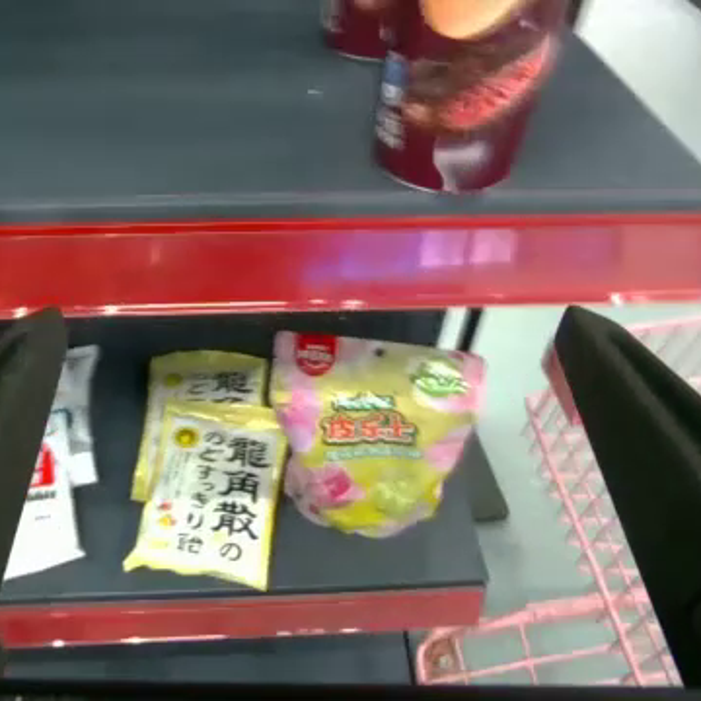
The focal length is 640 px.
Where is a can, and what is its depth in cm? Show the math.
Position in the image: (470, 57)
Opposite edges: (383, 79), (531, 100)
Size in pixels = sqrt((531 - 383)^2 + (100 - 79)^2) = 149 px
Real size: about 5.8 cm
Distance from the camera = focal length * real size / size in pixels = 640 * 5.8 / 149 = 24.9 cm
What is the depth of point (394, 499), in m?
0.585
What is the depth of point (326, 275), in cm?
27.9
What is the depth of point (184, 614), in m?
0.587
